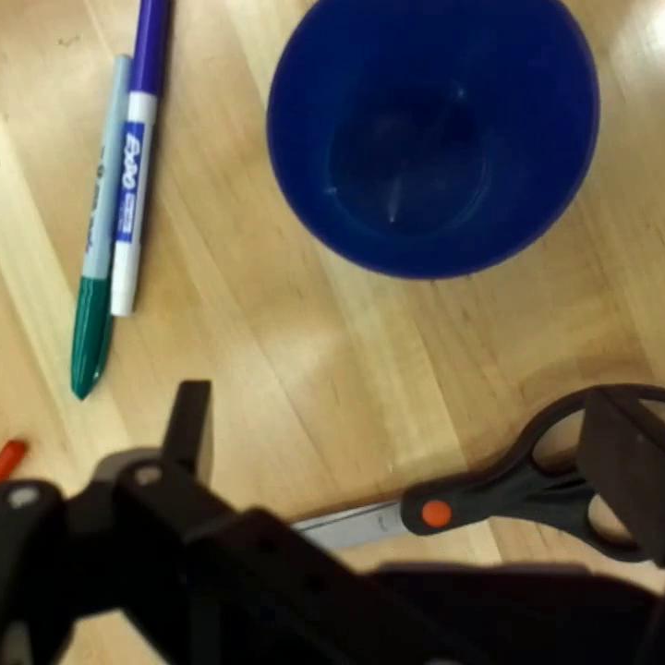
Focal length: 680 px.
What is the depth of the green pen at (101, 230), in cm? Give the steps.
Actual size ~ 13.9 cm
Opposite edges: (85, 396), (119, 56)
Apparent size = sqrt((119 - 85)**2 + (396 - 56)**2) = 342 px
Distance = focal length * actual size / apparent size = 680 * 13.9 / 342 = 27.6 cm
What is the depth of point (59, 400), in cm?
29.7
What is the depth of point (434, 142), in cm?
25.9
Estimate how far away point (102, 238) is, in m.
0.28
